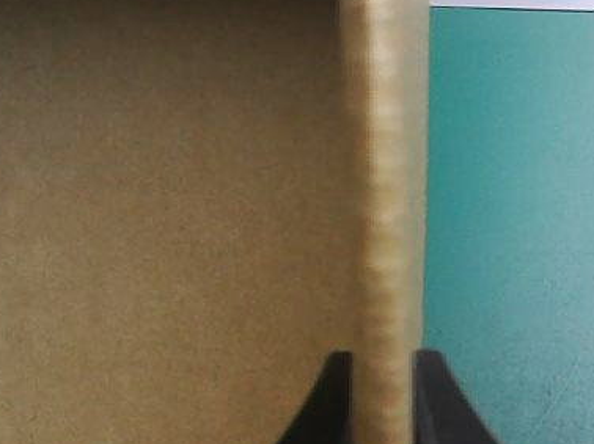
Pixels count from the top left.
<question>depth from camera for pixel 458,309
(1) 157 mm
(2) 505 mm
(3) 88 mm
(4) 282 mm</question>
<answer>2</answer>
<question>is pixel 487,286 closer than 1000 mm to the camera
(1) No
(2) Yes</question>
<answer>2</answer>
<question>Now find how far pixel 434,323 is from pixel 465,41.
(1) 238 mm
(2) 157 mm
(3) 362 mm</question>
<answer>1</answer>
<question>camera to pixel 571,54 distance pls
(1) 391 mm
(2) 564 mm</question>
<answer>2</answer>
